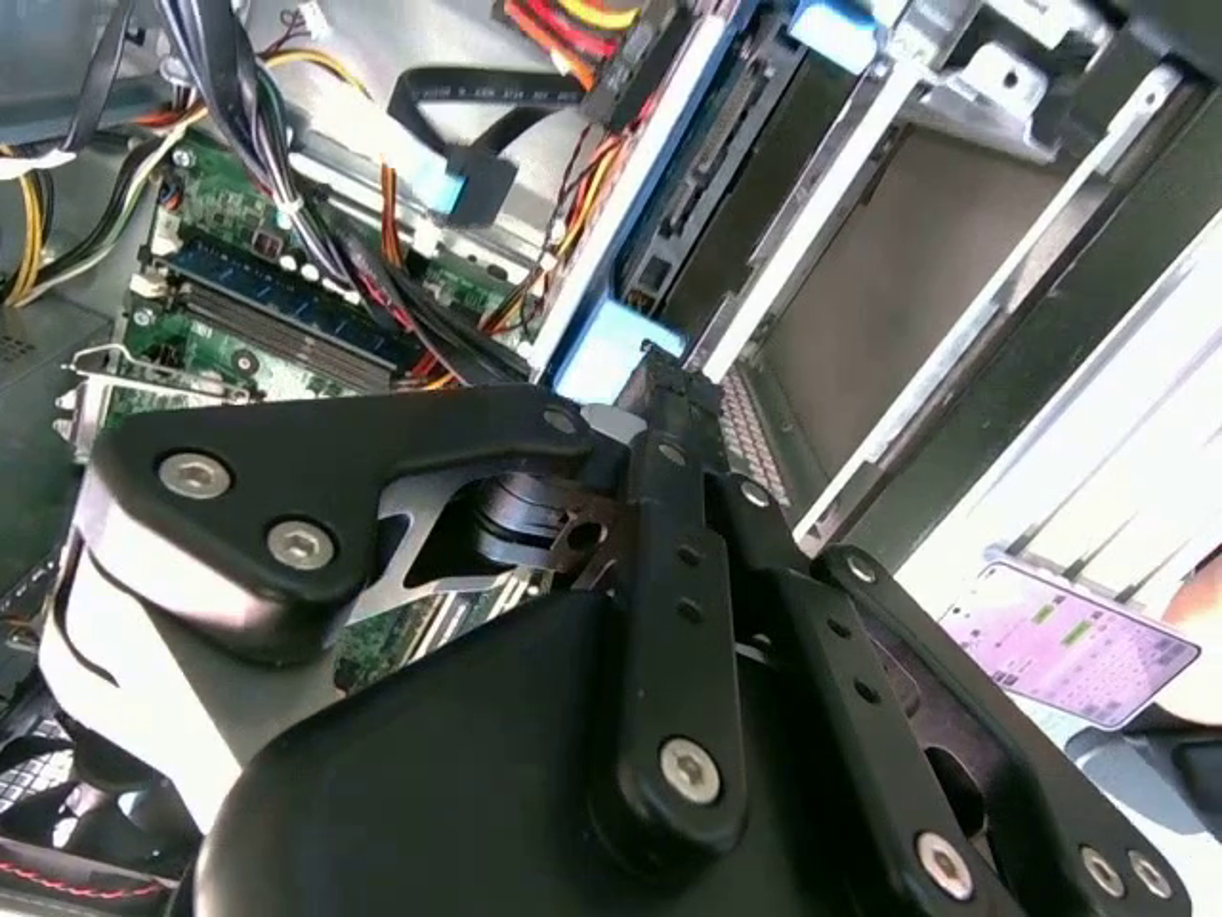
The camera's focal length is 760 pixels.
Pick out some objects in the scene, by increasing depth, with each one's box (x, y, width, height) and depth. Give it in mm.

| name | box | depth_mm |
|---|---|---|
| black wire bundle | [157, 0, 194, 285] | 189 |
| black wire bundle | [336, 220, 191, 166] | 256 |
| yellow cable | [0, 145, 42, 161] | 287 |
| blue memory slot | [168, 237, 246, 130] | 291 |
| black wire bundle | [36, 139, 124, 146] | 296 |
| green motherboard | [103, 139, 409, 553] | 297 |

